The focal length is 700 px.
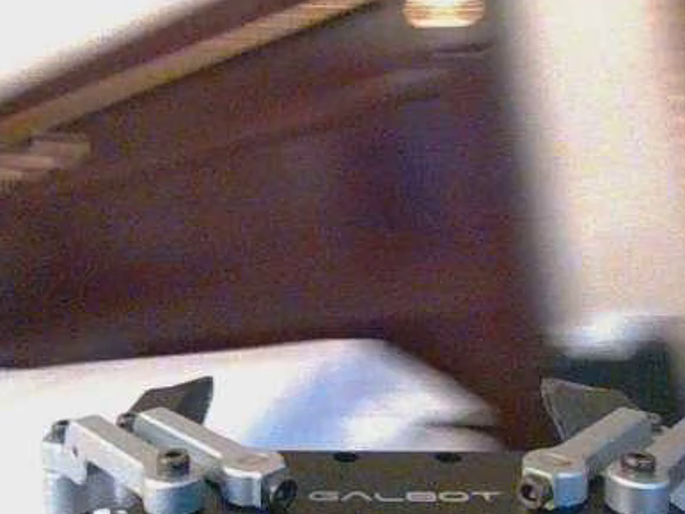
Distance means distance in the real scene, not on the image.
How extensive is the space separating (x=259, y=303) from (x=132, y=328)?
311mm

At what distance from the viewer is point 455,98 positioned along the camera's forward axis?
1.073 m

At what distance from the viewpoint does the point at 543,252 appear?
3.530ft

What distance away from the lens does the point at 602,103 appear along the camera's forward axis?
3.393 ft

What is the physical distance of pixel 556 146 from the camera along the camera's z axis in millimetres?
1067

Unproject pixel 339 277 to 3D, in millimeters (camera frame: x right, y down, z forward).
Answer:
(-6, 34, 1171)

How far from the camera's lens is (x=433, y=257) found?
1.108 metres

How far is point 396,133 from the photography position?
43.90 inches

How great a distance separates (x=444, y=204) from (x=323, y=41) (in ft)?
1.144

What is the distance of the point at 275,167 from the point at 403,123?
246 mm

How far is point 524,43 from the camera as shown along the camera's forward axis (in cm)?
106.5

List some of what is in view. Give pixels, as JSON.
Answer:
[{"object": "dark headboard", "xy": [233, 192]}]

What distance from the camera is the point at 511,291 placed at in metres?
1.070

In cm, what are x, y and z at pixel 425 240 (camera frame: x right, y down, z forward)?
(13.0, -2.7, 110.8)

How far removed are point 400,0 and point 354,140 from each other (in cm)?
23.6
